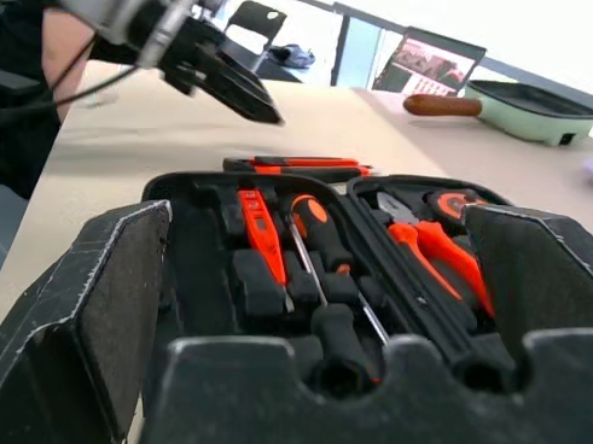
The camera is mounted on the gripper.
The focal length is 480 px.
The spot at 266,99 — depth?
406 mm or so.
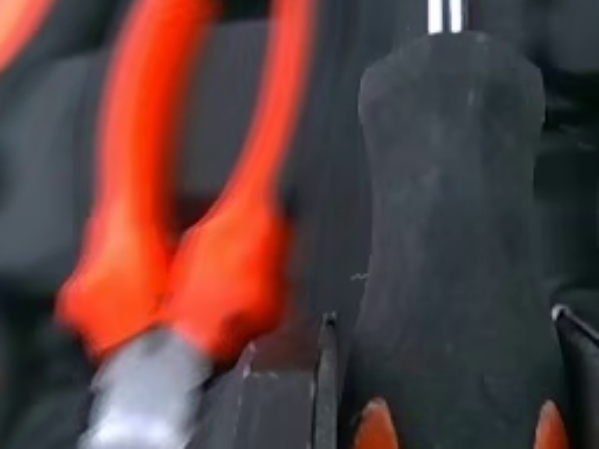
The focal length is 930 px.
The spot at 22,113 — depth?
206 mm or so.
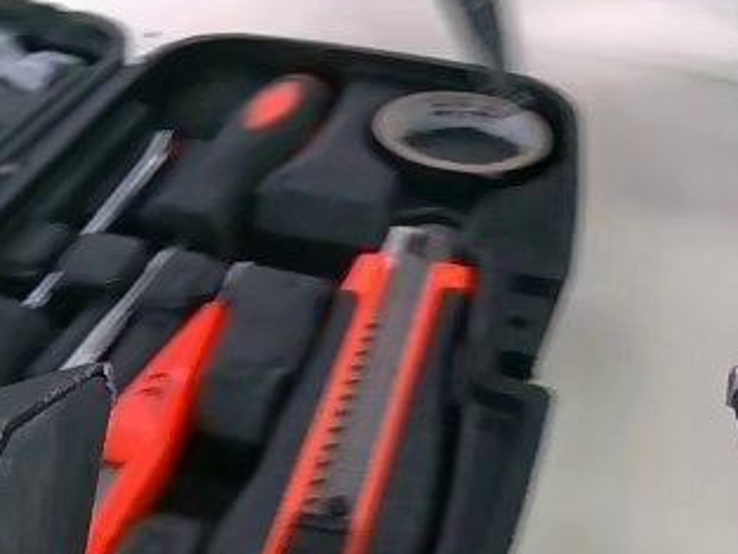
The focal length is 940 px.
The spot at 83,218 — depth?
251 mm or so.
